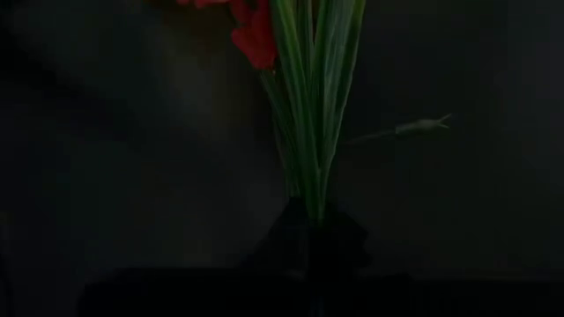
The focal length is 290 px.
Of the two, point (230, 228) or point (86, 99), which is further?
point (86, 99)

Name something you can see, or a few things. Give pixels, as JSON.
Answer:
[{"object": "red blooms", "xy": [256, 36]}]

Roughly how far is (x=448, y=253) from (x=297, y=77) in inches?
4.74

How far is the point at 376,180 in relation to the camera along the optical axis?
16.5 cm

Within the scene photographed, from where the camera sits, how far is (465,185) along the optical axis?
0.520 feet

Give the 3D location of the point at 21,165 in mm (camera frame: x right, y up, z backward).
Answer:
(-182, -4, -197)

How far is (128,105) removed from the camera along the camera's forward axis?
0.200 m

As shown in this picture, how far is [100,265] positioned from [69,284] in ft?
0.070

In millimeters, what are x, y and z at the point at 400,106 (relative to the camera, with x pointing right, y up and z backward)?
(70, 32, -174)

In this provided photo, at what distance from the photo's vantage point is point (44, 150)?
7.83 inches

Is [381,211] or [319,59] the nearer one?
[319,59]

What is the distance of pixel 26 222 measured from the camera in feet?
0.607

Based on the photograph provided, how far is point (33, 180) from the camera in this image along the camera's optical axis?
19.3 cm

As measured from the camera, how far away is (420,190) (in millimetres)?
161

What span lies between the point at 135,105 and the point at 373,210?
171 millimetres

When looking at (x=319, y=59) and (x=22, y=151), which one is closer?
(x=319, y=59)

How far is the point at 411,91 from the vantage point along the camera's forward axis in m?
0.176

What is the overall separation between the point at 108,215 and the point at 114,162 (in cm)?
3.5
